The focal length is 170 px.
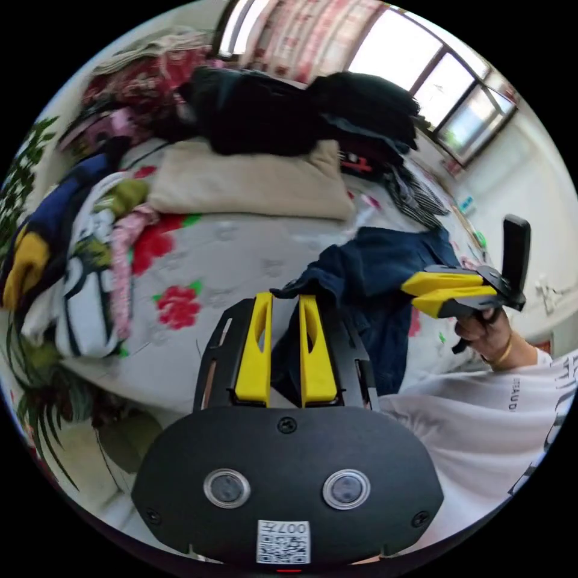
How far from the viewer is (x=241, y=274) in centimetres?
27.8

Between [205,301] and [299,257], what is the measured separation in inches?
7.42

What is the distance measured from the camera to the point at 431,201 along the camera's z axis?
475 millimetres

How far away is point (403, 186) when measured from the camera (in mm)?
495

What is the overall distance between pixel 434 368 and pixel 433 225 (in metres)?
0.60

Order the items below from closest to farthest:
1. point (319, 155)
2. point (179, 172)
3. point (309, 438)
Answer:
point (309, 438) → point (179, 172) → point (319, 155)

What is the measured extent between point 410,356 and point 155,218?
610 mm

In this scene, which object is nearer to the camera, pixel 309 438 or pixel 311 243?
pixel 309 438

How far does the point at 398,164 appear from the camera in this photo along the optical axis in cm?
46.0

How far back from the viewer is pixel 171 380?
191 millimetres

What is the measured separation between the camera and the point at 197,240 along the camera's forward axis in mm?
276

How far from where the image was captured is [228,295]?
10.24 inches

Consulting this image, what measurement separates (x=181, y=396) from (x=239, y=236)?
0.941 ft

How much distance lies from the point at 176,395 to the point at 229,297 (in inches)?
6.80

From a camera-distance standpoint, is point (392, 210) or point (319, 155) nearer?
point (319, 155)

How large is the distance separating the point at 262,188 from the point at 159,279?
10.82 inches

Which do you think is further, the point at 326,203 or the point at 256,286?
the point at 326,203

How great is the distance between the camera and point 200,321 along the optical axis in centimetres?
23.4

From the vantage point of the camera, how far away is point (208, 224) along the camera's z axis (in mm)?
292

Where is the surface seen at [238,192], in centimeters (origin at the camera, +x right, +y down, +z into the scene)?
(-10.9, -21.2, 30.4)

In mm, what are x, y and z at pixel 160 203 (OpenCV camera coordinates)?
(-247, -172, 236)

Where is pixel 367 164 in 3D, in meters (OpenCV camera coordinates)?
(0.281, -0.474, 0.473)

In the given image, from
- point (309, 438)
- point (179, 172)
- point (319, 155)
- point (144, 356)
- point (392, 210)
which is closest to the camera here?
point (309, 438)
